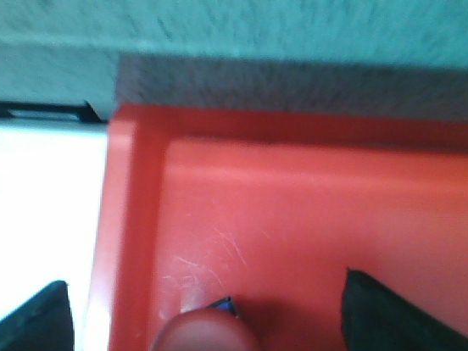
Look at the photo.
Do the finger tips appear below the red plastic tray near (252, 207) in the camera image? yes
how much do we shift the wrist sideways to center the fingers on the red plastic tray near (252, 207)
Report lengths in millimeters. right by 22
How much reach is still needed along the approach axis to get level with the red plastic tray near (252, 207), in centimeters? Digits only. 10.4
